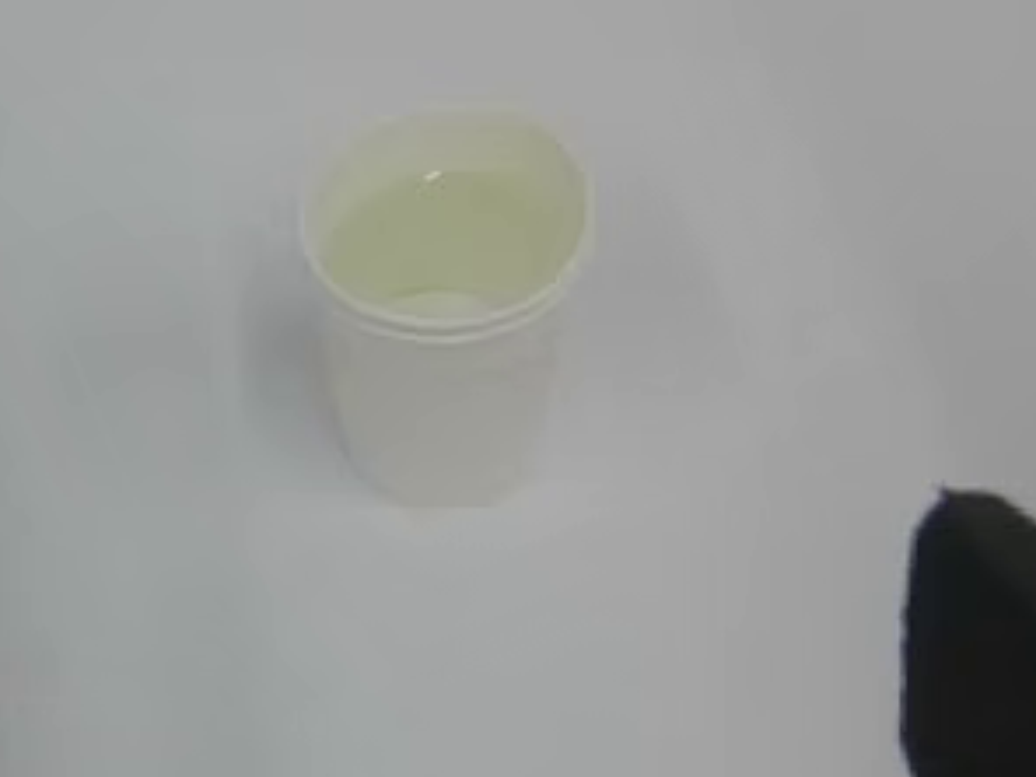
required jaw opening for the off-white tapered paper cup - 2 inches
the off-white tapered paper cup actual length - 4 inches
